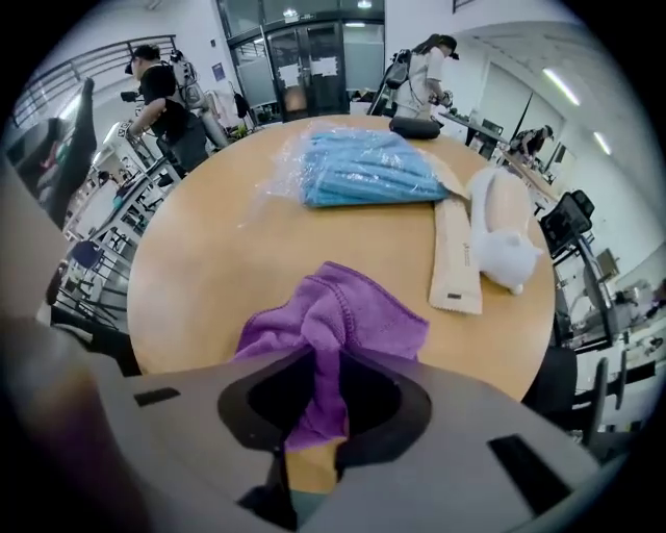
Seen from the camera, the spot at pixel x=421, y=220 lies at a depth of 17 cm.
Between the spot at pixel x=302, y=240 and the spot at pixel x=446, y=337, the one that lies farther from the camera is the spot at pixel x=302, y=240.
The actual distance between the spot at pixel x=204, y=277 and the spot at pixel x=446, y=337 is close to 26 cm.
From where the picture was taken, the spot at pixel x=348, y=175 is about 17 cm away.
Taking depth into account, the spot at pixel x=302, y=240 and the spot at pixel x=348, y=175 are 10 cm apart.
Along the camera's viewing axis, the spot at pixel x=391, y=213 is 18 cm out.
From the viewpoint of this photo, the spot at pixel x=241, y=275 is 16 cm away.
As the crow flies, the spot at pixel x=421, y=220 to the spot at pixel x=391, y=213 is 4 cm.
